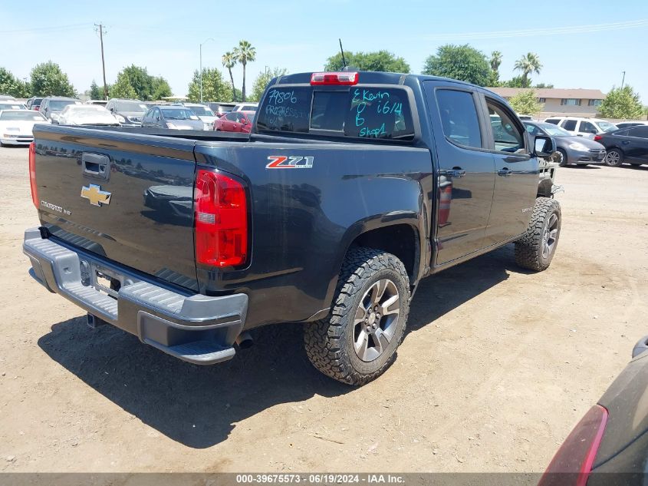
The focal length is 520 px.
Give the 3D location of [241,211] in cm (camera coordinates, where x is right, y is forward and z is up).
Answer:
(-40, 257, 15)

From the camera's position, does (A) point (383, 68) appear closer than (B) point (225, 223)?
No

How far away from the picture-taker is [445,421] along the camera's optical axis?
10.5 ft

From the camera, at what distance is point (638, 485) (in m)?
1.20

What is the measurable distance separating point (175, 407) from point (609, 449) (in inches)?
101

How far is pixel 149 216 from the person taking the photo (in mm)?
2768

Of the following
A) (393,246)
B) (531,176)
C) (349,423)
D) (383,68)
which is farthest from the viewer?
(383,68)

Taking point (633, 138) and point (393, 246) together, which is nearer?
point (393, 246)

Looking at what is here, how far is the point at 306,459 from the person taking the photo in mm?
2824

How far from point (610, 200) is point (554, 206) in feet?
22.0

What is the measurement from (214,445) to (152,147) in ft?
5.44

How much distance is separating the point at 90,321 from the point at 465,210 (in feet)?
9.64

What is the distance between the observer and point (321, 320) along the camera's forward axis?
3.22 m

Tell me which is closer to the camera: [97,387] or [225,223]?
[225,223]

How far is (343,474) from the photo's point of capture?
2723 mm

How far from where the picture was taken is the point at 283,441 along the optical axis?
2.98 meters

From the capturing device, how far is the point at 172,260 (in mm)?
2715

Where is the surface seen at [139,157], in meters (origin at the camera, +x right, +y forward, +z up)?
(-0.97, 2.76, 0.45)

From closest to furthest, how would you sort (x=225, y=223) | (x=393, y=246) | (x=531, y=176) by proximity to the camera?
(x=225, y=223) < (x=393, y=246) < (x=531, y=176)

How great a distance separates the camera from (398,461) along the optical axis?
9.29ft

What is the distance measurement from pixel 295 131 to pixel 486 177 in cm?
172

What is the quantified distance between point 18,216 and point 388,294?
6684 millimetres

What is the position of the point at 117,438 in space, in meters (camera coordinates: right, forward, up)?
(-1.16, 2.93, -1.10)
